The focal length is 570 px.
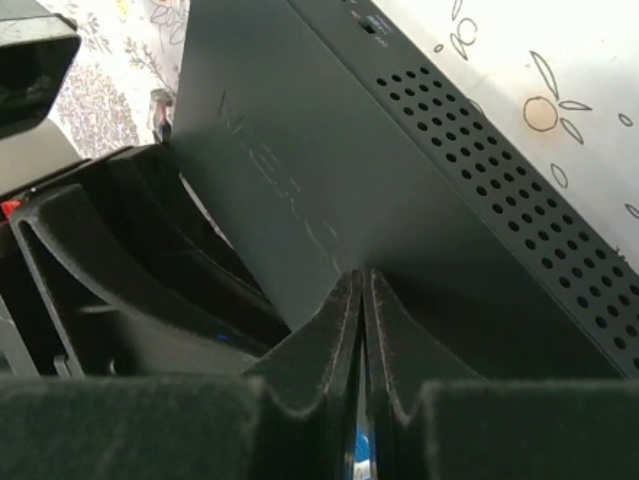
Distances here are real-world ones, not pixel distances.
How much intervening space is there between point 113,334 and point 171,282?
1.02 inches

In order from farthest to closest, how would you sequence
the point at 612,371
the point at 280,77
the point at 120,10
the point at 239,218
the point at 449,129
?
the point at 120,10 > the point at 239,218 > the point at 280,77 > the point at 449,129 > the point at 612,371

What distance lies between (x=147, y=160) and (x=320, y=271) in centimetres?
9.2

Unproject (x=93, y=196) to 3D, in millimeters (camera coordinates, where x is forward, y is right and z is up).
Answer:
(206, -79, 15)

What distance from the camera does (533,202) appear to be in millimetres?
118

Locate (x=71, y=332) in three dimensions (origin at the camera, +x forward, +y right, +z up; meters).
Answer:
(0.185, -0.076, -0.028)

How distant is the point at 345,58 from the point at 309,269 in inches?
2.60

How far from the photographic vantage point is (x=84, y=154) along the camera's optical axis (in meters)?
0.408

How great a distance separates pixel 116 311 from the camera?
19.0cm

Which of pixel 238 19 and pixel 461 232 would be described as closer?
pixel 461 232

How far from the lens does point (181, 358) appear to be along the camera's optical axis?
0.191m

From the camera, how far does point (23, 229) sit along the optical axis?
17.4 cm

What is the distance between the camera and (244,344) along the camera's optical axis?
0.625ft

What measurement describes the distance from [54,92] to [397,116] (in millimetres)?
137

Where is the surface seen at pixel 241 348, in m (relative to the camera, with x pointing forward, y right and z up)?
(0.189, -0.025, -0.035)

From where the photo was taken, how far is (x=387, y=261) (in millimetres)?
139

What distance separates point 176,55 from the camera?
0.247 m

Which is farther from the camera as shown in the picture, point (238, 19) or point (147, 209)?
point (147, 209)

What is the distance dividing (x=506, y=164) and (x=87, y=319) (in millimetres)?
139

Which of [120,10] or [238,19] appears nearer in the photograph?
[238,19]

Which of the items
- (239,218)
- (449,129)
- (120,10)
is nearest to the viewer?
(449,129)

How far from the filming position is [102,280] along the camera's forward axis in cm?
17.9

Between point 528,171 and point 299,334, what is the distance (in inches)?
2.52
